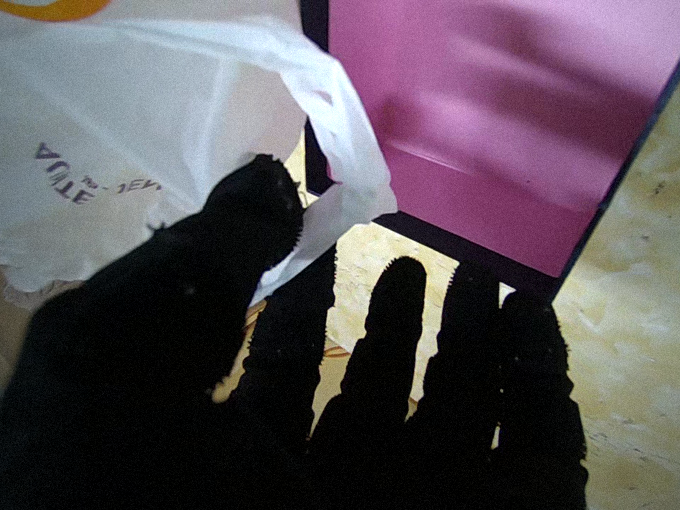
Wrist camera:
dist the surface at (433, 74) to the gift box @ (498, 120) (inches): 1.7
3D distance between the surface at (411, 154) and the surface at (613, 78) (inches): 4.1
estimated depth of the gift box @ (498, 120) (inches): 8.0
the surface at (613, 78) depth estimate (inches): 6.6
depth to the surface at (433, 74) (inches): 8.3
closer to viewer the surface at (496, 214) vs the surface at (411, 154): surface at (496, 214)
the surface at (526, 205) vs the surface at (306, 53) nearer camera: surface at (306, 53)
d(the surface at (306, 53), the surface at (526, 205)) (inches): 6.6
